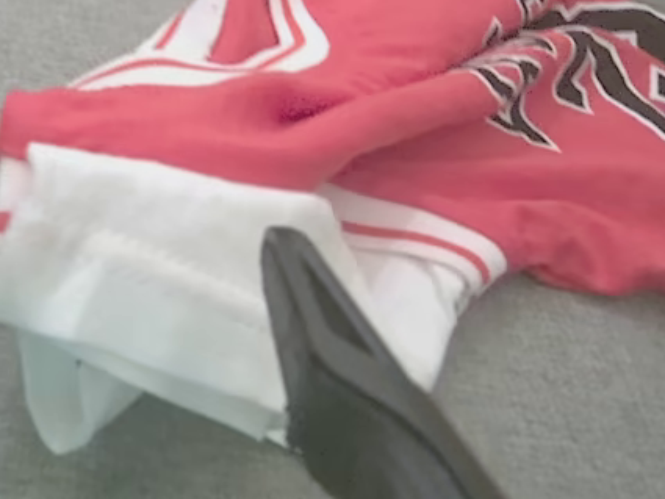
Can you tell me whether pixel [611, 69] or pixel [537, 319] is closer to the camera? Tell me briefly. Pixel [537, 319].
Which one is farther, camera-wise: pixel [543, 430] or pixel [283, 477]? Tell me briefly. Pixel [543, 430] is further.
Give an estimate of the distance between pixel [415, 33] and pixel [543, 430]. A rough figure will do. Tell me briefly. Around 13 centimeters.
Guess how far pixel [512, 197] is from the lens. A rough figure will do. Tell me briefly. Looks like 23 centimeters.
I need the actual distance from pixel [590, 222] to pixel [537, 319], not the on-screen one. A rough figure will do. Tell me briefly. It's about 3 centimeters.
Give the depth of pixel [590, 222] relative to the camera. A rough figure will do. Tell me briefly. Looks like 23 centimeters.
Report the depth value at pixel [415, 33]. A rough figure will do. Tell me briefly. Depth: 26 centimeters.
